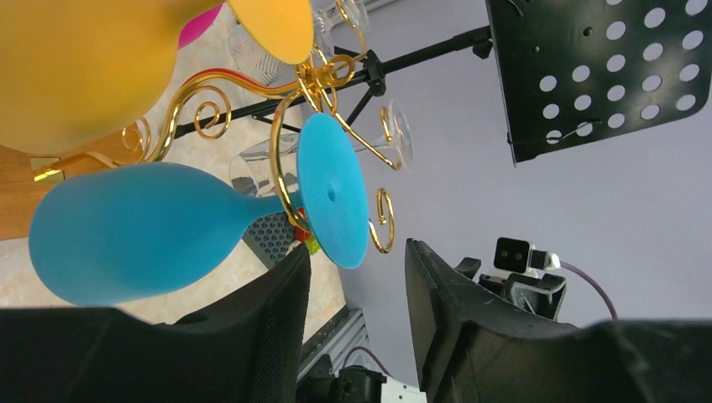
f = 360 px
The point at (397, 223): less than 0.61 m from camera?
(A) No (B) Yes
A
Work out how far the point at (431, 183) is from the camera's viewpoint.
(A) 0.574 m (B) 0.858 m (C) 1.281 m (D) 0.384 m
B
How far away does the point at (415, 133) sit from the point where this was shot?
(A) 0.857 m (B) 1.238 m (C) 0.594 m (D) 0.411 m
A
